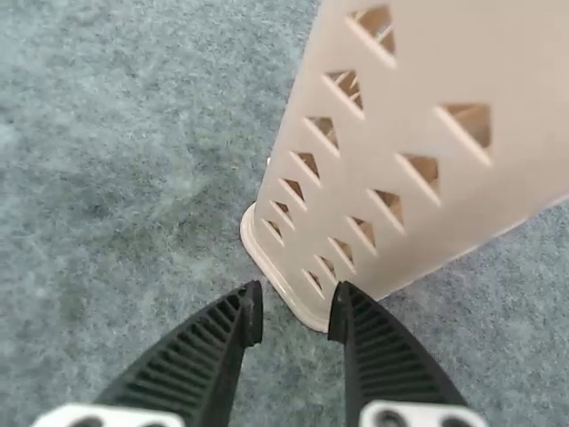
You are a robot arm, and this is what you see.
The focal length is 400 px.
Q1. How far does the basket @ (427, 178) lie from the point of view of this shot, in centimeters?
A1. 9.1 cm

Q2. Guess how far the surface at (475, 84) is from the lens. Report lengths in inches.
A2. 2.8 in

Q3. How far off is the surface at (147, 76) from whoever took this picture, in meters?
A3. 0.202 m

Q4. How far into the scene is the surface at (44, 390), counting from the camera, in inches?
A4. 5.2 in

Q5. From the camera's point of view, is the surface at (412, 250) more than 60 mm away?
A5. yes

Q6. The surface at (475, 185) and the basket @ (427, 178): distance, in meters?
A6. 0.012 m

